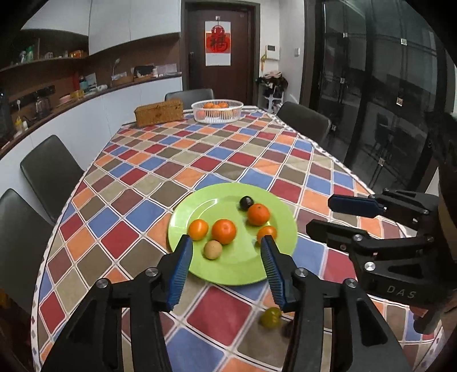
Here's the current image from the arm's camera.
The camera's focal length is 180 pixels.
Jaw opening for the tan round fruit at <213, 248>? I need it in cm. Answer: 2.7 cm or so.
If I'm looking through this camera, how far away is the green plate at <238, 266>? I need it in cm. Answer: It's about 24.0 cm away.
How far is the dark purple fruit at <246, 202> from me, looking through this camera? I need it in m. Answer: The camera is 0.329 m from the dark purple fruit at <246, 202>.
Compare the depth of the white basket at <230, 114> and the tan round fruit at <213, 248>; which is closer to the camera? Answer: That would be the tan round fruit.
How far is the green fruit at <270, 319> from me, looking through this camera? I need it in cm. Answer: 16.9 cm from the camera.
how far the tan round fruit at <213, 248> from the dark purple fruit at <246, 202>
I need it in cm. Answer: 11.8 cm or so.
